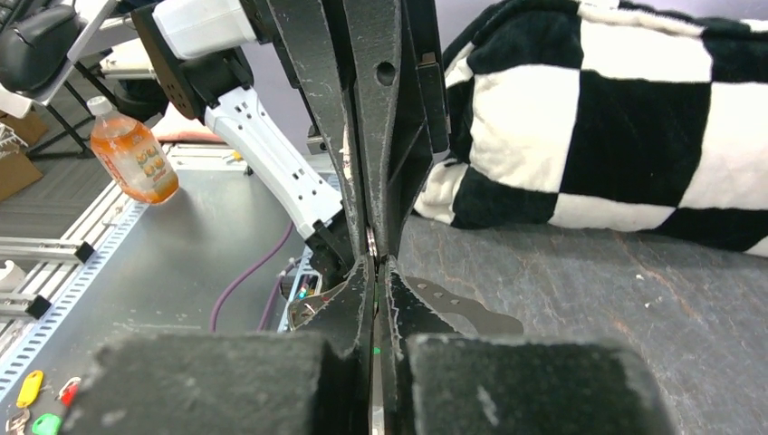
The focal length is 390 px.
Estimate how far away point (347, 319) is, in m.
0.085
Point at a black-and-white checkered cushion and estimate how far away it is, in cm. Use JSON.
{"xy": [609, 91], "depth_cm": 47.0}
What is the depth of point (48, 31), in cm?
37.8
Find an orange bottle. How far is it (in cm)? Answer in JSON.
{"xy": [126, 149], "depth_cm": 65.0}
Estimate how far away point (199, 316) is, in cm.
57.3
